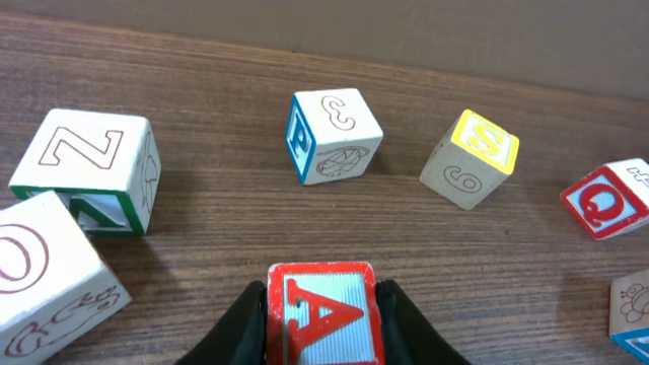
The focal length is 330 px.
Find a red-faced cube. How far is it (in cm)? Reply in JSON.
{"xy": [606, 199], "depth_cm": 16.2}
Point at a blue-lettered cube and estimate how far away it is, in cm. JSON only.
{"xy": [630, 287], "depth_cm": 14.3}
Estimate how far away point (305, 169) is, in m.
0.140
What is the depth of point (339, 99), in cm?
14.1
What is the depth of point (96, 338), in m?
0.097
